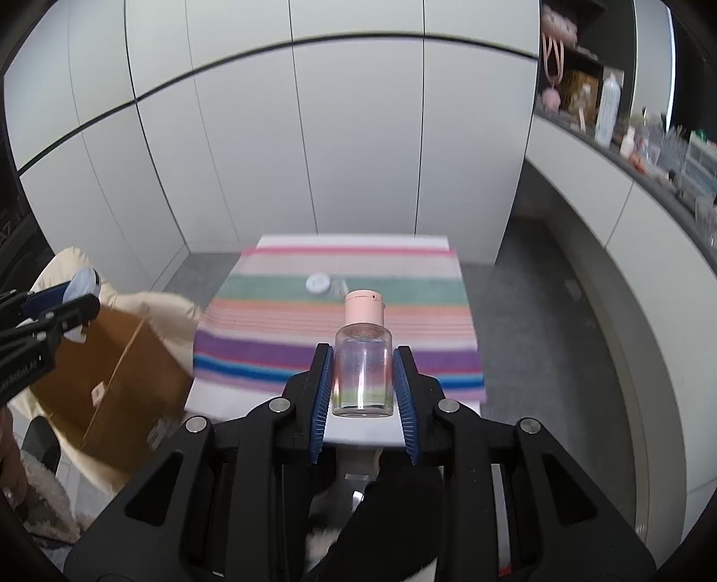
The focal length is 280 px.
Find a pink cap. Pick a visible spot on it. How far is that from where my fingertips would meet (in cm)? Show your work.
Where the fingertips would meet: at (361, 359), depth ≈ 12.9 cm
Pink cap: at (364, 307), depth ≈ 13.3 cm
Ahead = object depth - fingertip depth = 13.3 - 12.9 = 0.4 cm
Right of the fingertips ≈ 0.1 cm
Down from the fingertips ≈ -2.5 cm
Total distance = √(ahead² + right² + down²) = √(0.4² + 0.1² + (-2.5)²) = 2.5 cm
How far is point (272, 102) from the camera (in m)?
0.888
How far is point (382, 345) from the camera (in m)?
0.128
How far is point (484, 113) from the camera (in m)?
0.818
